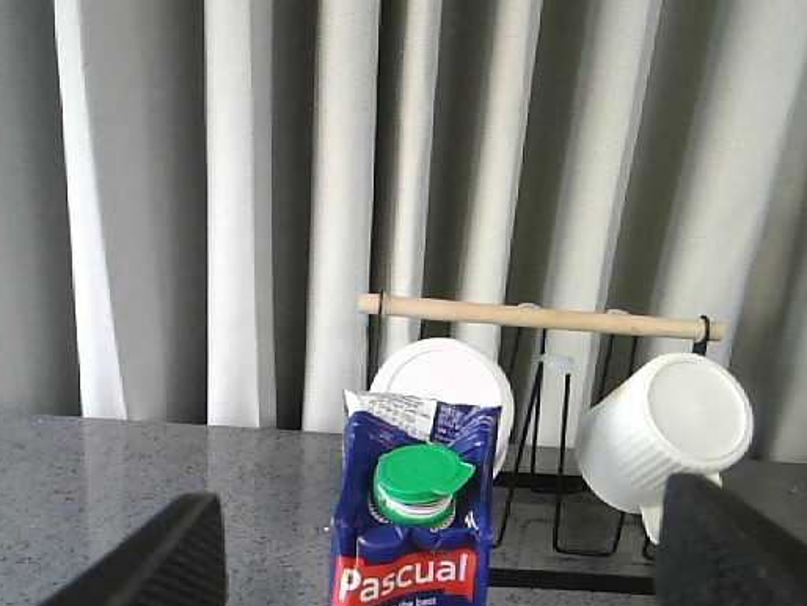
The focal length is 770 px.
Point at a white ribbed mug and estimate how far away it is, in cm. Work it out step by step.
Pixel: (677, 416)
Edge pixels: (582, 472), (740, 385)
Span in the image = √((740 - 582)² + (472 - 385)²) = 180 px
Actual span ≈ 11.7 cm
Depth = focal length · actual span / span in the image = 770 · 11.7 / 180 = 50.0 cm
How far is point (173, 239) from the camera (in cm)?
64.6
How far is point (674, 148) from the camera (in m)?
0.649
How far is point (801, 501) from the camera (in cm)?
66.9
